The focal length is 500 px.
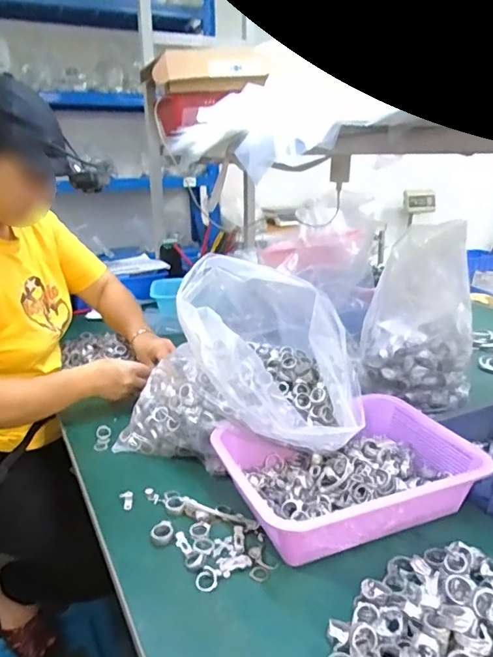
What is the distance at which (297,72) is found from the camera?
3.198 ft

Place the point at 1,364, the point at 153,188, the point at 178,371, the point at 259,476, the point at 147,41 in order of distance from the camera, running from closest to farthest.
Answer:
the point at 259,476 → the point at 178,371 → the point at 1,364 → the point at 147,41 → the point at 153,188

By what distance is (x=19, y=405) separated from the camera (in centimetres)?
77.6

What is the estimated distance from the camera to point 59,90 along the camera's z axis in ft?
8.093

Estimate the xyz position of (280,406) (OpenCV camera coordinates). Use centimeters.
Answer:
(4.7, 10.6, 67.6)

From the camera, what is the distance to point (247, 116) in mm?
1015

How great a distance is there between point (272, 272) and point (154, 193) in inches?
39.36

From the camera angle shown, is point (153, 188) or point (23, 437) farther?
point (153, 188)

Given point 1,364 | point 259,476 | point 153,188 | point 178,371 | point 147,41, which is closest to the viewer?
point 259,476

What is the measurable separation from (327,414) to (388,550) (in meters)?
0.186

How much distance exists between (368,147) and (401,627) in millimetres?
615

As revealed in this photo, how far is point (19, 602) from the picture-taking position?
1.024m

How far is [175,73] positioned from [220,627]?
1.190 m

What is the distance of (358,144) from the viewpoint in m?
0.747

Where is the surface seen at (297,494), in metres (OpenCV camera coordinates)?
(0.062, 0.204, 0.609)

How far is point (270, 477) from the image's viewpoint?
0.655m

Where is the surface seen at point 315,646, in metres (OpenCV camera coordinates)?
(0.062, 0.284, 0.442)

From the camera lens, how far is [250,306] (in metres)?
1.200

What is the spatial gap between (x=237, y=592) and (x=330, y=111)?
2.886 feet

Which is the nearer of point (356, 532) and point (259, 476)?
point (356, 532)

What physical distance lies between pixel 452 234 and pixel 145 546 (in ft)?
2.176

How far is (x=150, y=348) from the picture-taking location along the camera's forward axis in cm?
94.4

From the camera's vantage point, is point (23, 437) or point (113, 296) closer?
point (23, 437)
